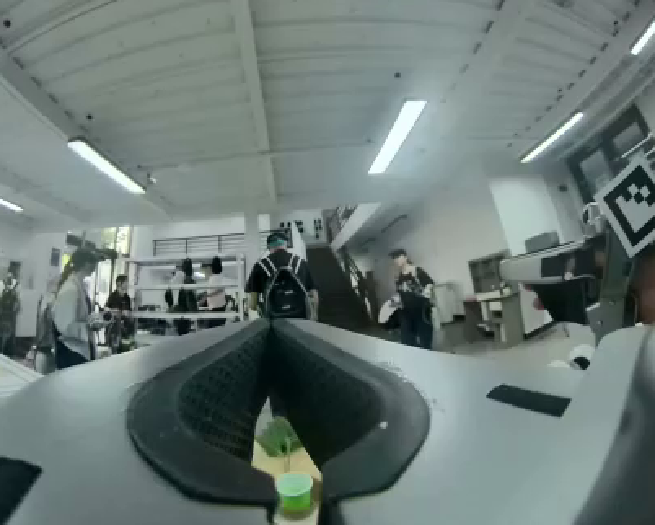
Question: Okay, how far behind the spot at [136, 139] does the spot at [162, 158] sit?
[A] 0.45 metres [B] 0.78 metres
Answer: A

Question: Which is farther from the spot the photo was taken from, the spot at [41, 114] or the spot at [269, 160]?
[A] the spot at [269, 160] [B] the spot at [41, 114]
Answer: A

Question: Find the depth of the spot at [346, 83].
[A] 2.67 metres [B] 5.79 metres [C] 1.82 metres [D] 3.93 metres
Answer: C

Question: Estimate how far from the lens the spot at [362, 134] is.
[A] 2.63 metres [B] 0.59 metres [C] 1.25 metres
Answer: A

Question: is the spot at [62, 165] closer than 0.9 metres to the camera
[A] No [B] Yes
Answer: A

